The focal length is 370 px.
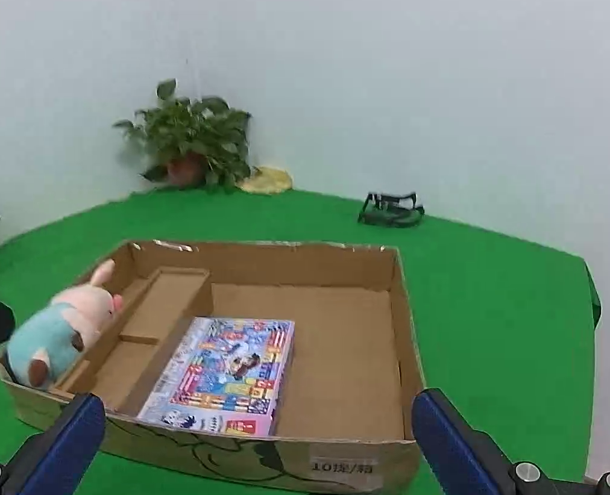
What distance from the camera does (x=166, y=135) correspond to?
1.14 m

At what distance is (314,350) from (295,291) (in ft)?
0.49

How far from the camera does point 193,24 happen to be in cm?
120.6

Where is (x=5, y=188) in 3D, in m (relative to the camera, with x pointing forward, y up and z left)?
(0.889, 0.214, 0.936)

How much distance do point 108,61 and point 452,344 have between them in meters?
1.30

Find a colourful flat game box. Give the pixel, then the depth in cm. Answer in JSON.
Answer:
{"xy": [223, 376], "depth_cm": 38.1}

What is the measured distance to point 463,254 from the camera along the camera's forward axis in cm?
75.0

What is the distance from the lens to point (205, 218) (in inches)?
39.10

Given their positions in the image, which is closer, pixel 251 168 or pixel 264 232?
pixel 264 232

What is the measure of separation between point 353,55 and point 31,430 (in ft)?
3.62

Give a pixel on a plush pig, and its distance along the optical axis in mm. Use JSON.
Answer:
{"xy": [58, 336], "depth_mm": 386}

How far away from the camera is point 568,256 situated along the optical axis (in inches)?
28.65

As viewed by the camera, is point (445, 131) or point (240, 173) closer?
point (445, 131)

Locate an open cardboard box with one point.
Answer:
(401, 324)

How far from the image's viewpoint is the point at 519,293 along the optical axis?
0.60 m

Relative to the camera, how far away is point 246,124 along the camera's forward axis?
4.108 ft

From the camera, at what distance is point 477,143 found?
83.1 cm

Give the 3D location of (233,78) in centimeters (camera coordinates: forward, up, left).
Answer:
(121.2, 60.8, 23.5)

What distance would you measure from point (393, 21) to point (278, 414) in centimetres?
95.2

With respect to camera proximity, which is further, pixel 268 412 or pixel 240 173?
pixel 240 173
